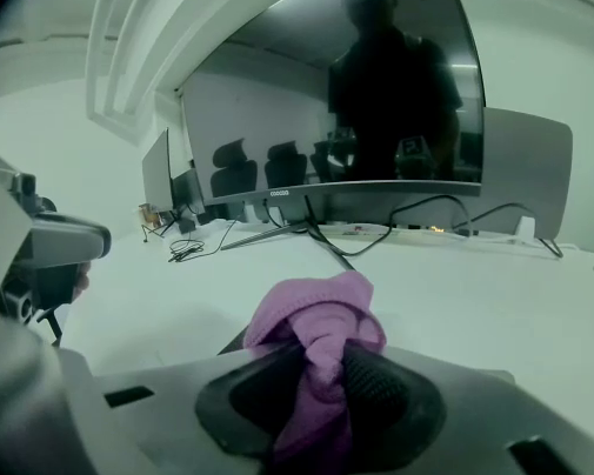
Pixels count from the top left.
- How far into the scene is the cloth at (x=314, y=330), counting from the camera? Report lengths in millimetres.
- 91 millimeters
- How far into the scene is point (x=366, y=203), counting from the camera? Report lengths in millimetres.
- 370 millimeters
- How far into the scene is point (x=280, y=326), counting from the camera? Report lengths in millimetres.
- 99 millimeters
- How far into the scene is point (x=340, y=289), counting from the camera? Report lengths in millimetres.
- 99 millimeters
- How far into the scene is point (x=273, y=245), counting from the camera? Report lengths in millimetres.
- 388 millimeters
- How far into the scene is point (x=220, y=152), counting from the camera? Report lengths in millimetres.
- 383 millimeters
